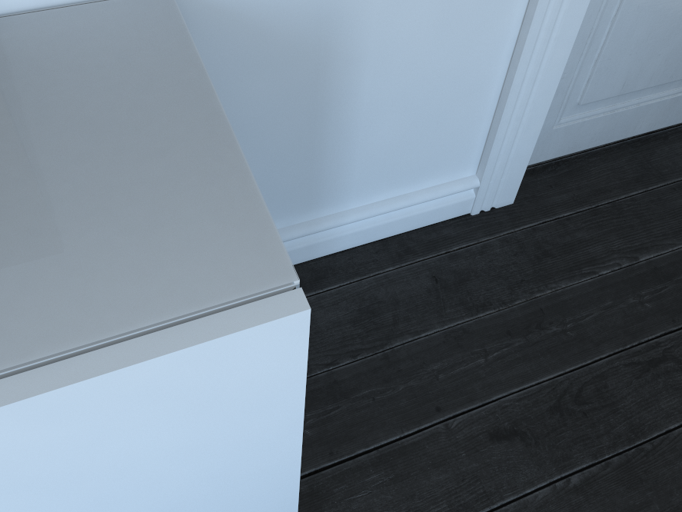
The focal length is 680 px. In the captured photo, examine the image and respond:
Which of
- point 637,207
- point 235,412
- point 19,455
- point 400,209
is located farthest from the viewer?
point 637,207

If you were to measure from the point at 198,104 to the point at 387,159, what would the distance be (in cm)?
931

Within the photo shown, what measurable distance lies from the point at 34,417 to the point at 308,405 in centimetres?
81

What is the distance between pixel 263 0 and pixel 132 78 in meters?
9.50

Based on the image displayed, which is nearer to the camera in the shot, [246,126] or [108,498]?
[108,498]

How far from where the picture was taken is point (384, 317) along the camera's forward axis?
1.47 m

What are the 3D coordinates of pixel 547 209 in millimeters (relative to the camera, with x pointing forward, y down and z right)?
(1690, -116, 509)

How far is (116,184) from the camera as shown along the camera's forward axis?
9768 millimetres

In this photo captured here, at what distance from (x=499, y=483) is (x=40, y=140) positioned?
366 inches

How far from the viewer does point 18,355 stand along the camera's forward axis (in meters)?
8.93

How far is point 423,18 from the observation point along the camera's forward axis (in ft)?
3.74

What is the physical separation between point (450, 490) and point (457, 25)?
0.83 meters

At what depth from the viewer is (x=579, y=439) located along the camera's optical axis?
53.0 inches

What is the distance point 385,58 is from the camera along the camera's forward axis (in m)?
1.18

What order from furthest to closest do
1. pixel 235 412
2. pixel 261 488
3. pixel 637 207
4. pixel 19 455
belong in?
pixel 637 207 > pixel 261 488 > pixel 235 412 > pixel 19 455

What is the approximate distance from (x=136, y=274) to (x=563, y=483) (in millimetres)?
9177

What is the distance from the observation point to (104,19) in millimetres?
9361

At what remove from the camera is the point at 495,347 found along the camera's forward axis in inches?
57.0

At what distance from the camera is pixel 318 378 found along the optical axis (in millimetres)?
1379

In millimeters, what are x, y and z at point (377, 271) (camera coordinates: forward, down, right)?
(1543, 34, 81)

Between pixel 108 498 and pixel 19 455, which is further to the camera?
pixel 108 498

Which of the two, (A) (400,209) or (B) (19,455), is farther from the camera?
(A) (400,209)

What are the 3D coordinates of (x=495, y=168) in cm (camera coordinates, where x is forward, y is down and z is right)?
(155, -20, 35)
